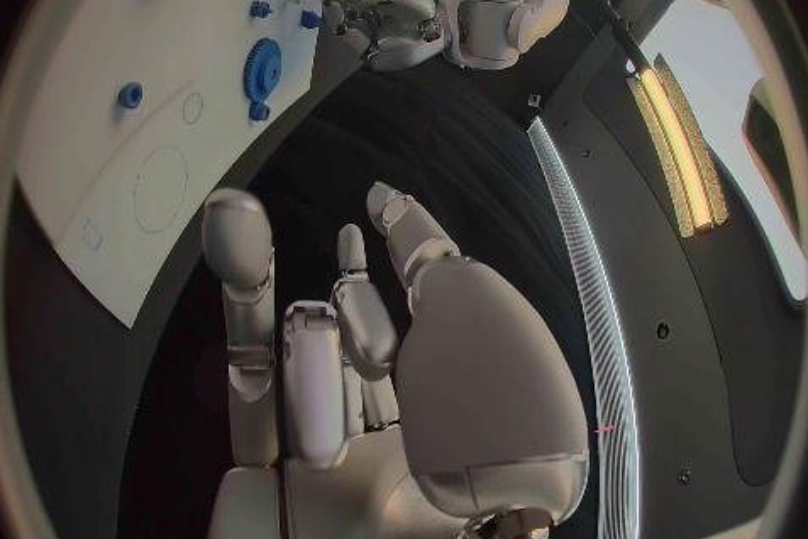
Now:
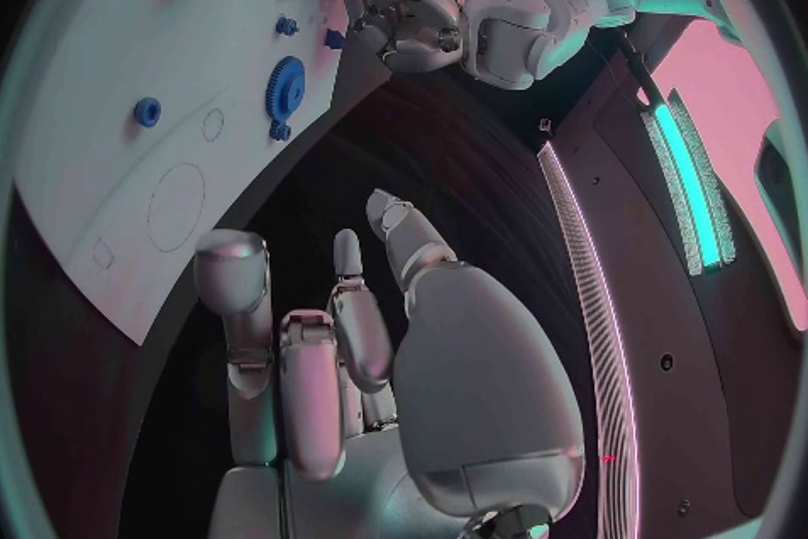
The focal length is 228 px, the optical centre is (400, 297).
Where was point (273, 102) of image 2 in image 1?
[251, 83]
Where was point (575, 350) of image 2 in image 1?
[570, 323]
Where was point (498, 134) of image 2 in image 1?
[487, 111]
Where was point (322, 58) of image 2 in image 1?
[298, 38]
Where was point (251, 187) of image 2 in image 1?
[233, 169]
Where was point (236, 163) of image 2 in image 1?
[217, 145]
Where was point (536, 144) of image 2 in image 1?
[525, 120]
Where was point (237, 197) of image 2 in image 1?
[220, 179]
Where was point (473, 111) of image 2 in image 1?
[460, 89]
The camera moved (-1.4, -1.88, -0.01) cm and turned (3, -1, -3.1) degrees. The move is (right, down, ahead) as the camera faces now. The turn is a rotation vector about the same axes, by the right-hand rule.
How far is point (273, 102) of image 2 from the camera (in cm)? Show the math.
Match in image 1: (251, 83)
Lens distortion: too large to triangulate
Estimated depth: about 18.1 cm
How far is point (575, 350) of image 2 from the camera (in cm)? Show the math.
Match in image 1: (570, 323)
Lens distortion: too large to triangulate
Estimated depth: about 108.1 cm
